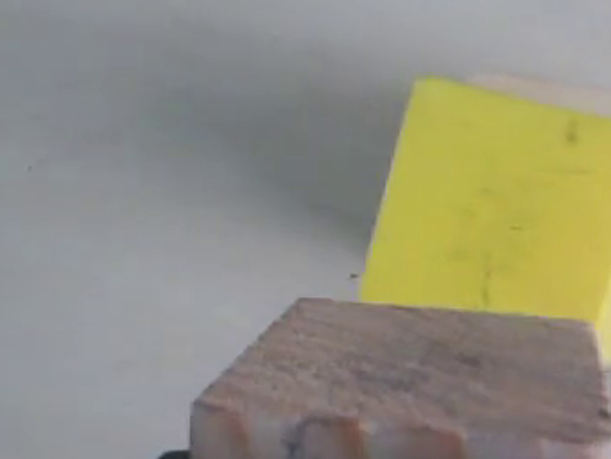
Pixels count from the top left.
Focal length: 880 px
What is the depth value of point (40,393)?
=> 46.4cm.
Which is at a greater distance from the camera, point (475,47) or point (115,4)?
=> Point (115,4).
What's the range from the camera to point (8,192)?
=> 47.5cm.
